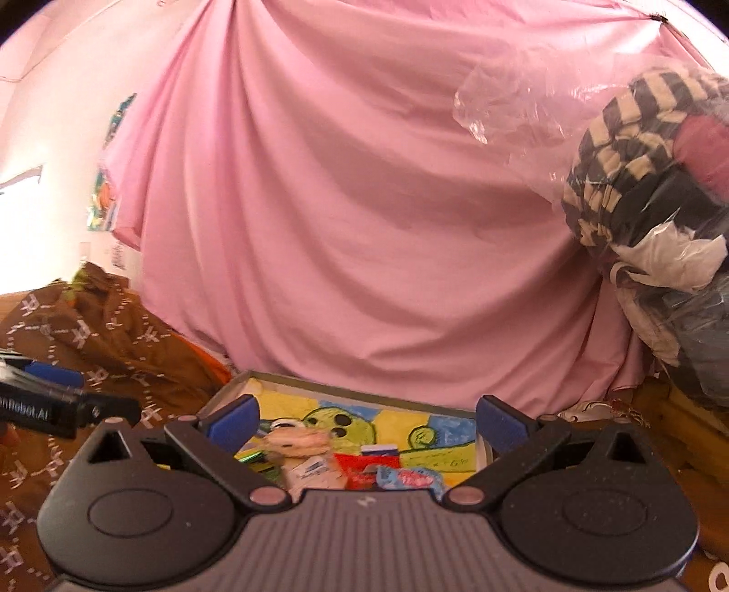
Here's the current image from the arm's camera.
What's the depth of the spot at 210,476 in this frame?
The camera is separated from the spot at 210,476 by 6.2 cm.
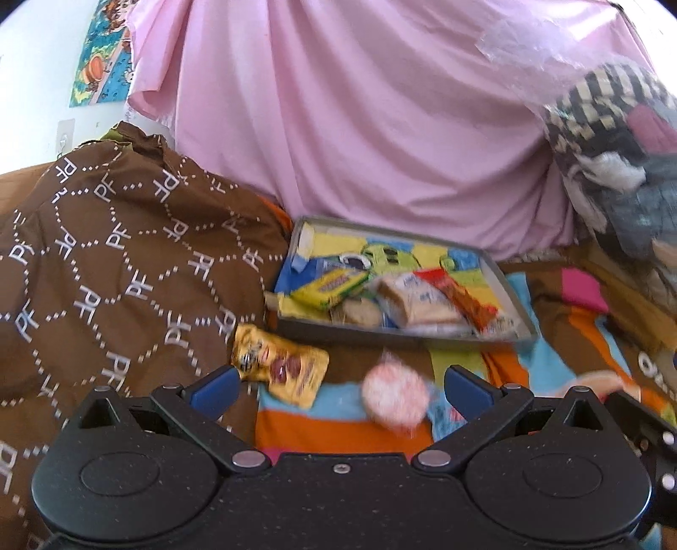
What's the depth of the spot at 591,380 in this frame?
The camera is separated from the spot at 591,380 by 31.3 cm.
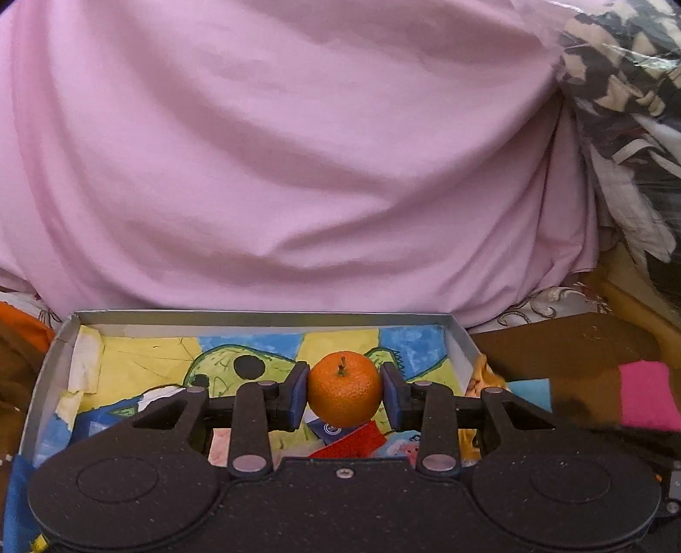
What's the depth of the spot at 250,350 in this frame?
The camera is separated from the spot at 250,350 by 25.1 cm.
